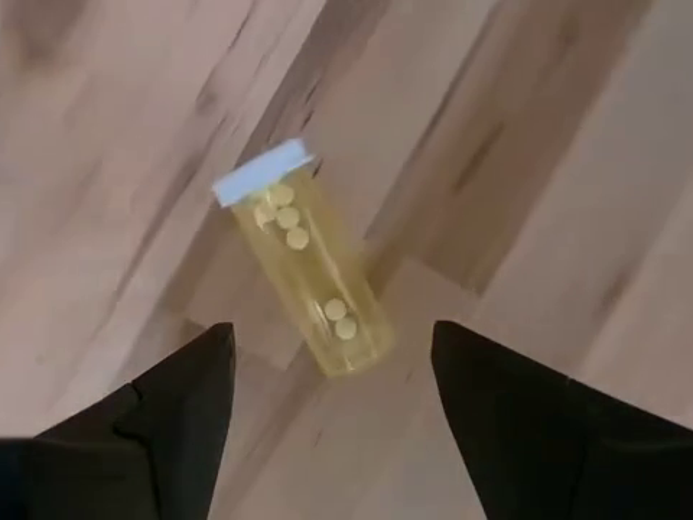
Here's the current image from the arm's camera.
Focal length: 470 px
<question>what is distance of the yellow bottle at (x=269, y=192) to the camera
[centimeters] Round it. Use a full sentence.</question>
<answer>In camera coordinates, the yellow bottle at (x=269, y=192) has a depth of 14 cm.</answer>
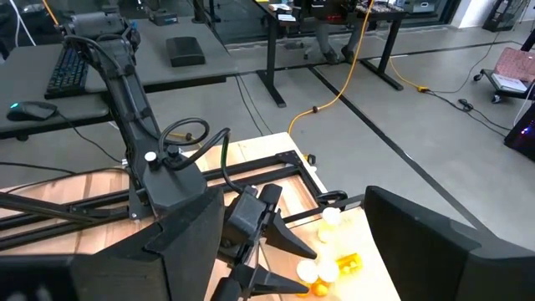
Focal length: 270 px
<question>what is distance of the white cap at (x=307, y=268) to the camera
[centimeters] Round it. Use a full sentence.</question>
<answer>In camera coordinates, the white cap at (x=307, y=268) has a depth of 34 cm.</answer>
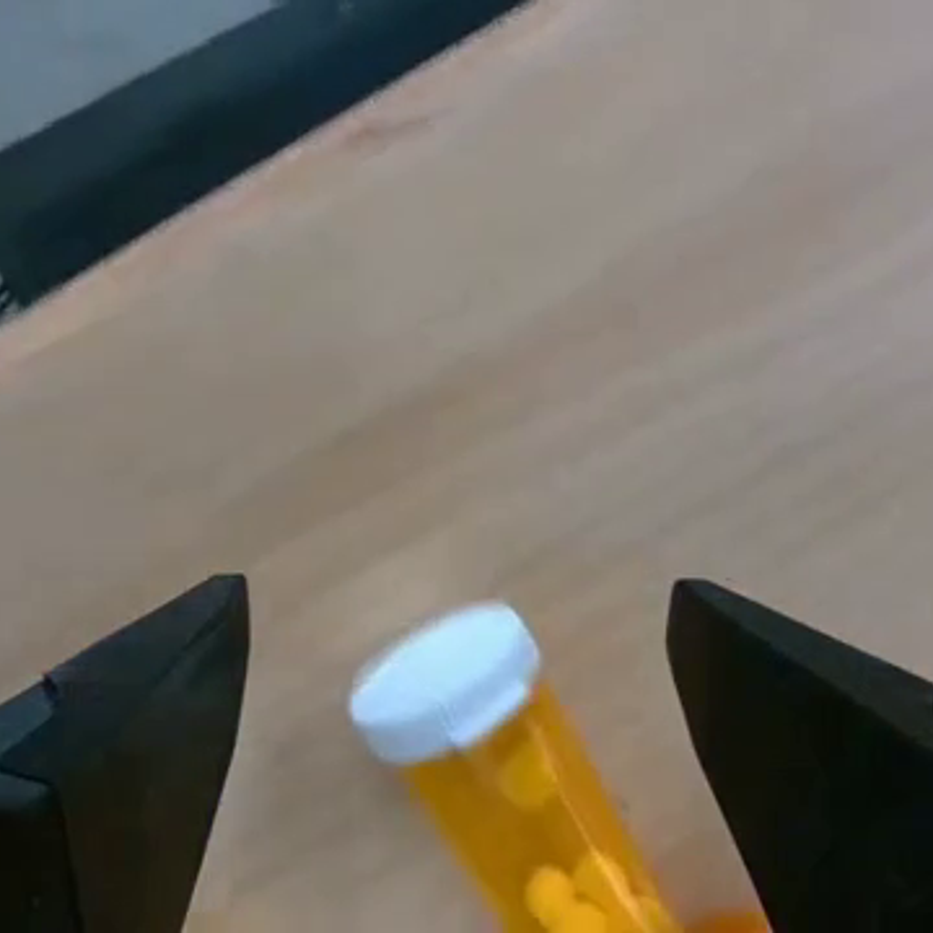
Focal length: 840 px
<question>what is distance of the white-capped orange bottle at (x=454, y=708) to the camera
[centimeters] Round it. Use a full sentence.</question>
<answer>In camera coordinates, the white-capped orange bottle at (x=454, y=708) has a depth of 11 cm.</answer>
